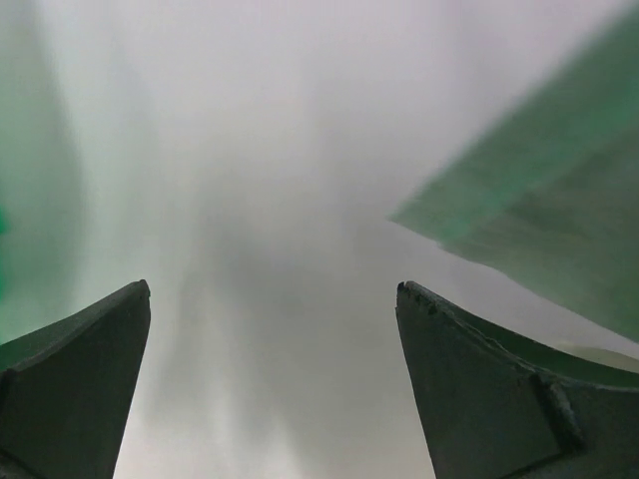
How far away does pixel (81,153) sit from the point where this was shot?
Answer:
roughly 17.9 centimeters
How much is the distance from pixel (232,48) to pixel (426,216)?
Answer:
roughly 12.3 centimeters
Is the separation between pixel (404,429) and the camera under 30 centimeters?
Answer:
yes
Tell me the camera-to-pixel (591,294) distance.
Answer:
roughly 21.9 centimeters
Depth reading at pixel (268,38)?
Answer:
roughly 20.9 centimeters
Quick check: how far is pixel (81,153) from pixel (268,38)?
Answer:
roughly 10.4 centimeters
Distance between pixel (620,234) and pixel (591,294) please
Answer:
roughly 3.6 centimeters
